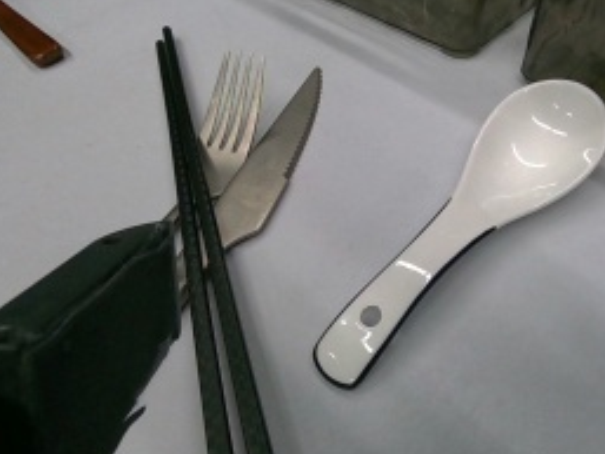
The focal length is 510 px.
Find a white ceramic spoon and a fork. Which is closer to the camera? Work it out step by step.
White ceramic spoon: at (481, 201), depth ~ 16.9 cm
Fork: at (229, 118), depth ~ 20.4 cm
Comparison: 16.9 < 20.4
Closer to the camera: white ceramic spoon
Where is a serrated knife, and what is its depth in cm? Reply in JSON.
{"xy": [264, 170], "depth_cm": 19.5}
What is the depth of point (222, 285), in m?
0.159
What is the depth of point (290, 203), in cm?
18.7
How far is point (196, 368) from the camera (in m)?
0.148
